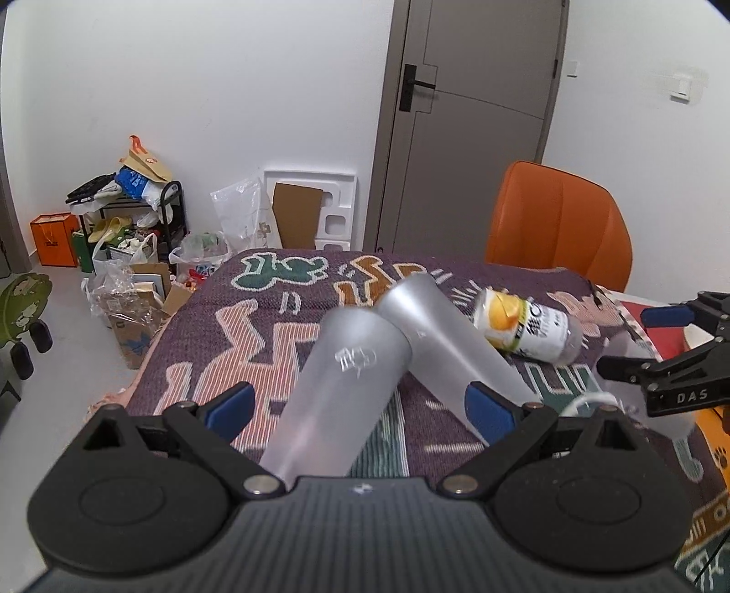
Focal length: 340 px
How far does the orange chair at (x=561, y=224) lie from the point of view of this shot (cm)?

About 72.5 centimetres.

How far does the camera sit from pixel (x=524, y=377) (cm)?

Close to 32.4 centimetres.

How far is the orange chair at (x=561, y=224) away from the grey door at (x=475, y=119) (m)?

The distance is about 0.921 metres.

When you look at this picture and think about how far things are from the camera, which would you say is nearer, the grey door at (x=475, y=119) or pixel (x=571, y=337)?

Looks like pixel (x=571, y=337).

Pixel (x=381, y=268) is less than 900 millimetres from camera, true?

Yes.

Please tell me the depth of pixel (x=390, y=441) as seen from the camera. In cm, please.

25.2 centimetres.

